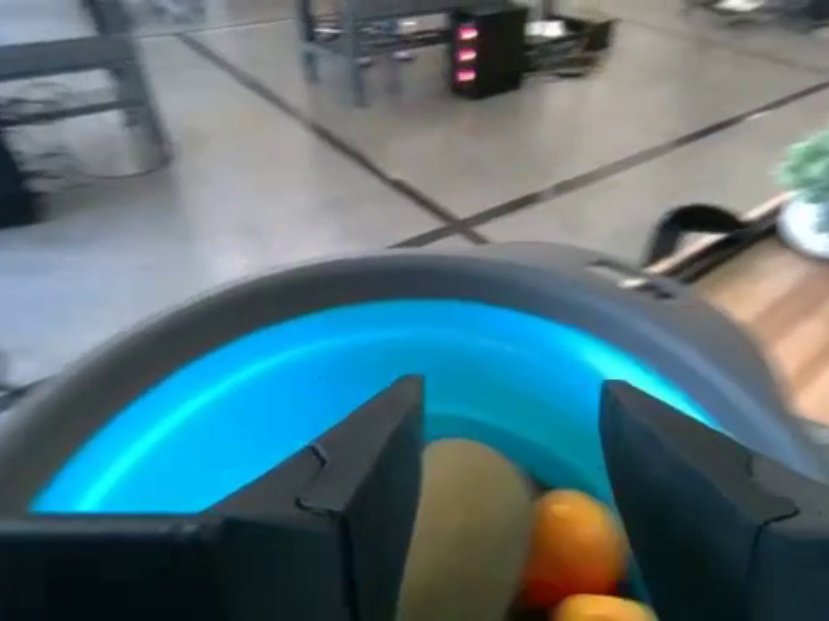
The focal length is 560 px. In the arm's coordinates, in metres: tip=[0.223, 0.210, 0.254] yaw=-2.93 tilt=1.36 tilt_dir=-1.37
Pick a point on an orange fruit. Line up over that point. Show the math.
Orange fruit: pixel (575, 563)
Spot straight below the gripper: (490, 597)
Error right in the image ≈ 0.026 m
Error up in the image ≈ 0.018 m
Image right, in the arm's axes = (cos(yaw), sin(yaw)) = (cos(-2.93), sin(-2.93)) = (-0.978, -0.210)
Image up, in the arm's axes = (-sin(yaw), cos(yaw)) = (0.210, -0.978)
Move = error right × image right + error up × image up = 0.026 × (-0.978, -0.210) + 0.018 × (0.210, -0.978) = (-0.022, -0.023) m
New position = tip + move = (0.223, 0.210) + (-0.022, -0.023) = (0.201, 0.187) m
Distance to move = √((-0.022)² + (-0.023)²) = 0.032 m
Lined up before moving (within 0.02 m)? 0.032 ≥ 0.02, so no
